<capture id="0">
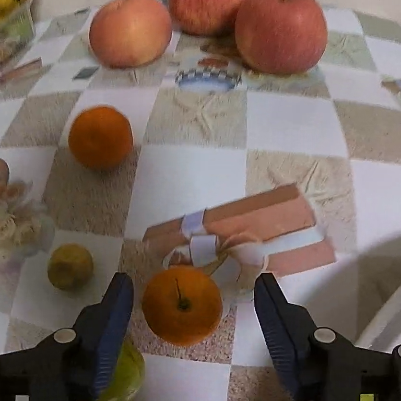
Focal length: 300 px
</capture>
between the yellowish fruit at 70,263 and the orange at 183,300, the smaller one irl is the yellowish fruit.
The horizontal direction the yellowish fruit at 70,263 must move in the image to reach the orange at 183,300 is right.
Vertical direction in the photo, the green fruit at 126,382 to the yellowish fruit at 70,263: up.
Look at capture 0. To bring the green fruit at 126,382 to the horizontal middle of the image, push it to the right.
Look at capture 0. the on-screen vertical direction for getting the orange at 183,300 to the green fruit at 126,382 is down
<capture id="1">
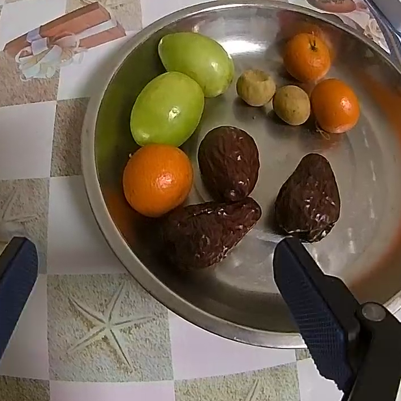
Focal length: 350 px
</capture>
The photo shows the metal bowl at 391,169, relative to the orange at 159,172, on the right.
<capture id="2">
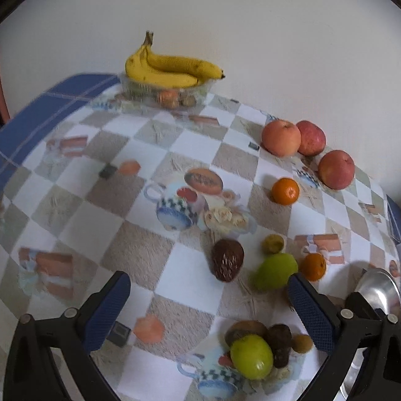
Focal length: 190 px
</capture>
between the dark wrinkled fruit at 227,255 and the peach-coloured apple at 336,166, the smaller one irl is the dark wrinkled fruit.
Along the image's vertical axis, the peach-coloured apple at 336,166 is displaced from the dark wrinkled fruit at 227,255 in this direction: up.
